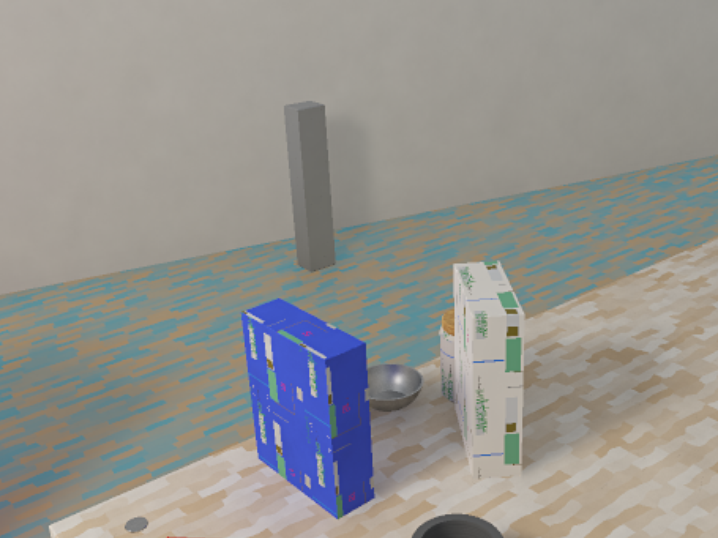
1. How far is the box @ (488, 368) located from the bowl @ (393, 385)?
~27.7 cm
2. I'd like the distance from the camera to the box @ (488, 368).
~98.3 cm
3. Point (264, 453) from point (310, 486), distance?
~9.7 cm
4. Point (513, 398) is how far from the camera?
~100.0 cm
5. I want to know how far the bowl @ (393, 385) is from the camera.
~123.7 cm
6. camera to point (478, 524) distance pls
~89.6 cm
